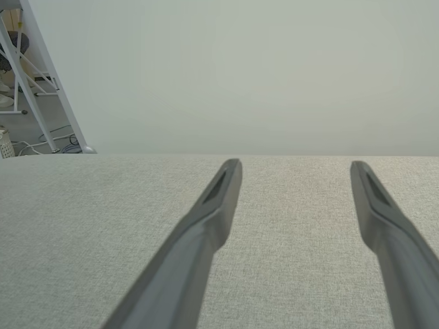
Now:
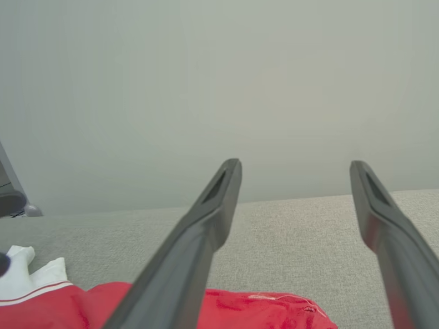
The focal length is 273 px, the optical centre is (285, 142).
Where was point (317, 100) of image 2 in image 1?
[361, 63]
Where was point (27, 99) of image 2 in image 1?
[87, 47]
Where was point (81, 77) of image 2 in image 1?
[137, 29]
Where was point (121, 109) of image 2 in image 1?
[172, 61]
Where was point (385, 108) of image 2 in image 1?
[429, 75]
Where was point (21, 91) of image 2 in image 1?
[82, 40]
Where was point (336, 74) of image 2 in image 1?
[383, 37]
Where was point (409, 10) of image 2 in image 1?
out of view
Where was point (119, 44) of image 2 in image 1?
out of view
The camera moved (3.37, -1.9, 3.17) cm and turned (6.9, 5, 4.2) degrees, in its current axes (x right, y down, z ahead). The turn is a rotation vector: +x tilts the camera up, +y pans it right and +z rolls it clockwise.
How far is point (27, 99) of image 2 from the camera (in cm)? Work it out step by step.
Same point in image 1: (87, 47)
Lens distortion: too large to triangulate
Estimated depth: about 61.7 cm
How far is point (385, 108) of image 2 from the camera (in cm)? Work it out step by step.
Same point in image 1: (429, 75)
Lens distortion: small
Without the rotation = (429, 75) rotated by (-6.9, -5, -4.2) degrees = (393, 102)
Shift in x = 393 - 385 = 8 px, too small to triangulate
Estimated depth: about 62.1 cm
